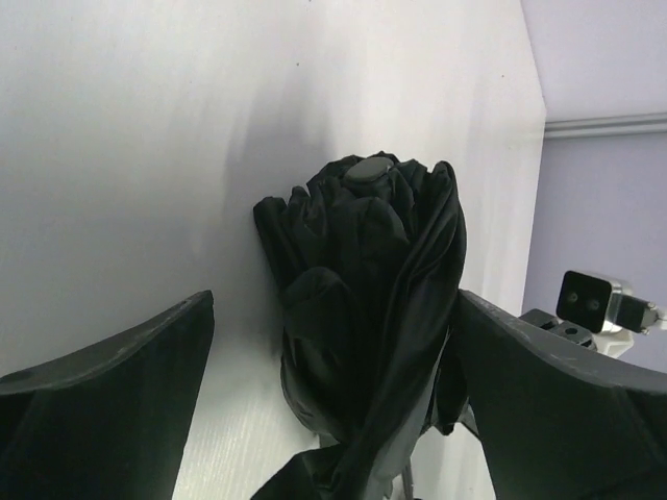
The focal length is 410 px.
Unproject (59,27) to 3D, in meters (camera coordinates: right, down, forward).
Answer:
(-0.073, -0.059, 0.106)

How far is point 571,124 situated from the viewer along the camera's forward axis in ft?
2.569

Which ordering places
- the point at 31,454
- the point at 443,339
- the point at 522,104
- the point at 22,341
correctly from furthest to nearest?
the point at 522,104 → the point at 443,339 → the point at 22,341 → the point at 31,454

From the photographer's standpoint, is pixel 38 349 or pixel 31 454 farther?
pixel 38 349

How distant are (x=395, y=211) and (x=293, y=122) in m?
0.073

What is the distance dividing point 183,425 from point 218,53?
0.127m

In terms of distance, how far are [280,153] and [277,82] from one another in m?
0.030

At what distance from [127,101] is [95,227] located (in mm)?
39

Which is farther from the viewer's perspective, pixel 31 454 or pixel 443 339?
pixel 443 339

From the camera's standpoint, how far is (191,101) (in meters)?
0.140

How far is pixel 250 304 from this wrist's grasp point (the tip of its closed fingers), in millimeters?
42

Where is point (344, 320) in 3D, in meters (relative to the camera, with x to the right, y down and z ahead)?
(0.002, 0.023, 0.139)

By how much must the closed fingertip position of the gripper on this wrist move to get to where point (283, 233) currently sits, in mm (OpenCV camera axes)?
(-20, -26, 15)

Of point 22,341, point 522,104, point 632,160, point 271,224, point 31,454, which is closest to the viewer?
point 31,454

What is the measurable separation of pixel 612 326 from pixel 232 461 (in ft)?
0.905

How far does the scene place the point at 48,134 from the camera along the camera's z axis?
0.348 ft

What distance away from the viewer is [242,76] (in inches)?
6.19

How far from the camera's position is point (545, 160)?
2.674 ft

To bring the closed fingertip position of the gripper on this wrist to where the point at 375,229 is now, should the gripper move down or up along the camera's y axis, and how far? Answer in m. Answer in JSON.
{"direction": "up", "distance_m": 0.026}

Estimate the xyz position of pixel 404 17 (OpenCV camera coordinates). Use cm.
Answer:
(4.4, -15.4, 26.4)

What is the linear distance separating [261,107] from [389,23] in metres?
0.131

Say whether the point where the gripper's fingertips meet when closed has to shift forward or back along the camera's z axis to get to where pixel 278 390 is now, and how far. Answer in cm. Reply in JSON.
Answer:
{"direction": "forward", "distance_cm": 4.3}

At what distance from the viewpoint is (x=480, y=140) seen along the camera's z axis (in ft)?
1.394

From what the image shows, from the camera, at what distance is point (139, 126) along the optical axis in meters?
0.126

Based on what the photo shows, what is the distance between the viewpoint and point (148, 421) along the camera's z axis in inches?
3.87

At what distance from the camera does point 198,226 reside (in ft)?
0.482

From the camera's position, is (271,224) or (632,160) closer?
(271,224)
